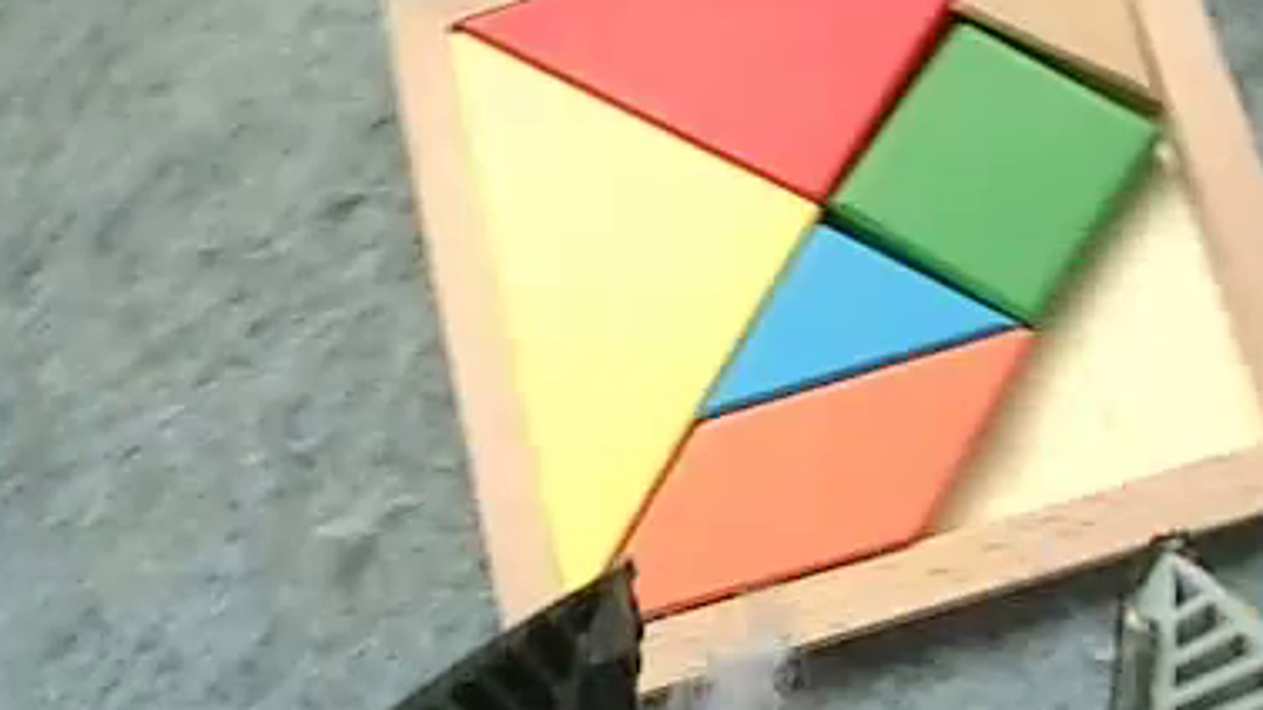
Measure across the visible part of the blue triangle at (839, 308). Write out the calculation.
Real size ≈ 2.2 cm
Edges: (816, 230), (858, 371)
Size in the image = √((858 - 816)² + (371 - 230)²) = 147 px
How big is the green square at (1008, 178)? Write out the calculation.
Real size ≈ 3.5 cm
Edges: (891, 114), (1099, 229)
Size in the image = √((1099 - 891)² + (229 - 114)²) = 238 px
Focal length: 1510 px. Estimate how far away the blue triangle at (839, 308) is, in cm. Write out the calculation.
Distance from the camera = focal length × real size / size in the image = 1510 × 2.2 / 147 = 22.6 cm
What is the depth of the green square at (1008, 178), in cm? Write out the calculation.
Distance from the camera = focal length × real size / size in the image = 1510 × 3.5 / 238 = 22.2 cm
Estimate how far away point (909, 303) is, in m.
0.22
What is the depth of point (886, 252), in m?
0.22
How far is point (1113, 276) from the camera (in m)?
0.22
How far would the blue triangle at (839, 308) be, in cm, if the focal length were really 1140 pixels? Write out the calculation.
Distance from the camera = focal length × real size / size in the image = 1140 × 2.2 / 147 = 17.1 cm
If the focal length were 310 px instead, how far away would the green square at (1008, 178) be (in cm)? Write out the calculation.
Distance from the camera = focal length × real size / size in the image = 310 × 3.5 / 238 = 4.6 cm
